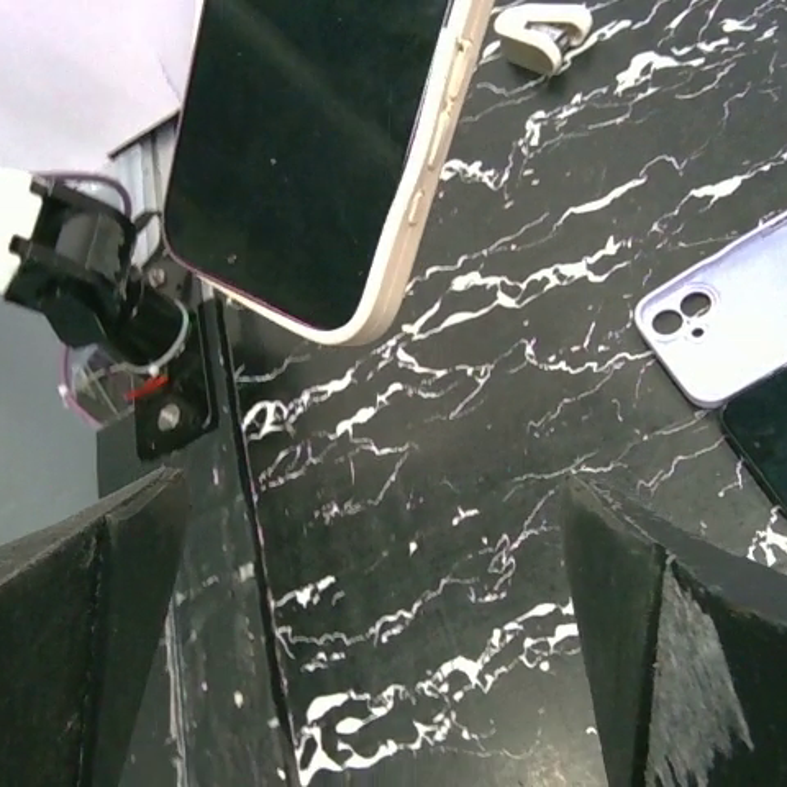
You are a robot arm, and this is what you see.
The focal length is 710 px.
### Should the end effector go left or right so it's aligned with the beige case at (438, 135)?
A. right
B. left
A. right

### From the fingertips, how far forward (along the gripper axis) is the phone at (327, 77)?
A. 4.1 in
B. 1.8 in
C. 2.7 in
C. 2.7 in

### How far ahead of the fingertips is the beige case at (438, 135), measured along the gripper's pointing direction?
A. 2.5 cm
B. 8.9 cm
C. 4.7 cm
C. 4.7 cm

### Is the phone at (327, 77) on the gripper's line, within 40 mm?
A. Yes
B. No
B. No

